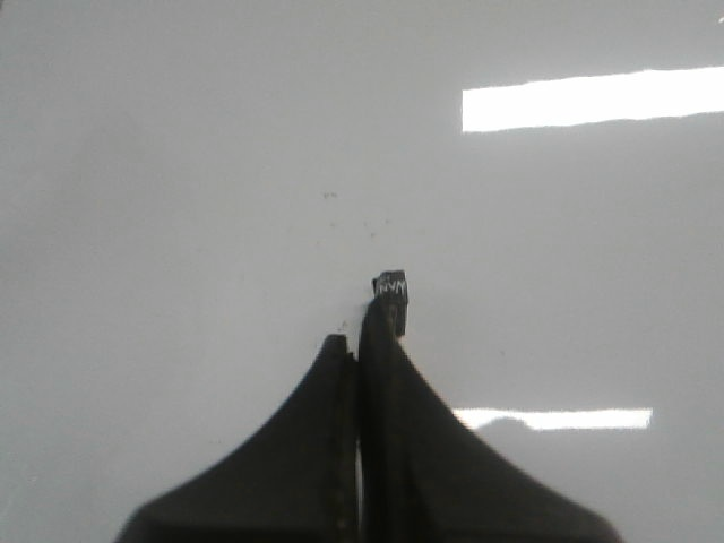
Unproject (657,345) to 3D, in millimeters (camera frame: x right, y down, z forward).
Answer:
(181, 61, 343)

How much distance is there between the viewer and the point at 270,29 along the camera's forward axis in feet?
1.445

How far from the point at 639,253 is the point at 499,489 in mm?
339

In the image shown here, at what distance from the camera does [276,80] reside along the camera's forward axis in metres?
0.426

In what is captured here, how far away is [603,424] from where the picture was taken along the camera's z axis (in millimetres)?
330

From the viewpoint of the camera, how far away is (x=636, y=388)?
1.100 feet

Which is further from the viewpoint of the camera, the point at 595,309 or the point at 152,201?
the point at 152,201

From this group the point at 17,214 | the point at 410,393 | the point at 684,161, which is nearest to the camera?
the point at 410,393

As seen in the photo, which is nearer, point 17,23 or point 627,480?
point 627,480

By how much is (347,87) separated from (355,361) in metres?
0.330

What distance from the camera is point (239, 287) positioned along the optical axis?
37.5 cm

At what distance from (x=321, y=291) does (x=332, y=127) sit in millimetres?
124

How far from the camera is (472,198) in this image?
0.384 metres

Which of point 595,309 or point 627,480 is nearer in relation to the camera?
point 627,480

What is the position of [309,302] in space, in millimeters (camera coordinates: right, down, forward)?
(-36, 37, 368)

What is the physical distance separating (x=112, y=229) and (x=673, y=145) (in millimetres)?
396

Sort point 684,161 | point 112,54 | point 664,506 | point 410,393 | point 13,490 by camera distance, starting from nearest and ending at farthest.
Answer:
point 410,393
point 664,506
point 13,490
point 684,161
point 112,54

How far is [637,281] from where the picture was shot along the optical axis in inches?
14.04

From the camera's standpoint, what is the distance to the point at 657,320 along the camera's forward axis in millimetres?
347

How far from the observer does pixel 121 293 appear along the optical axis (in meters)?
0.380

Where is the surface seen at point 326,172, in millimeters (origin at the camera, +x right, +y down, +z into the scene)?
(-26, -53, 398)

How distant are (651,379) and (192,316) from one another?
29.1cm

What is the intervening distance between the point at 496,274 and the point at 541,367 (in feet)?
0.210
